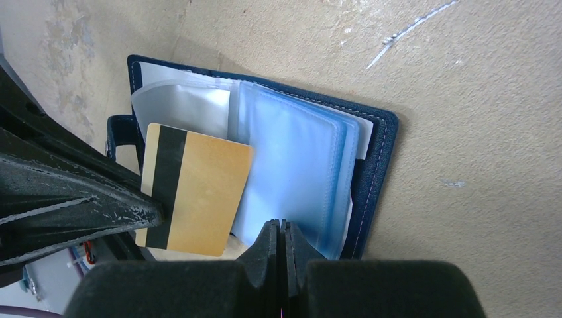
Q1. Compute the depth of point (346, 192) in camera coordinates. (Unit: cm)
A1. 12.4 centimetres.

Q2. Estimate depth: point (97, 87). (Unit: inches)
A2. 10.2 inches.

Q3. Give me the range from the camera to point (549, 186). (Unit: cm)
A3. 9.2 centimetres.

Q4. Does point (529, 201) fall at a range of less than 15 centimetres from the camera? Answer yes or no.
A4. Yes.

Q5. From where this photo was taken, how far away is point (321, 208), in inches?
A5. 5.3 inches.

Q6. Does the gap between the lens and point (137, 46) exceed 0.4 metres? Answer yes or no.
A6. No.

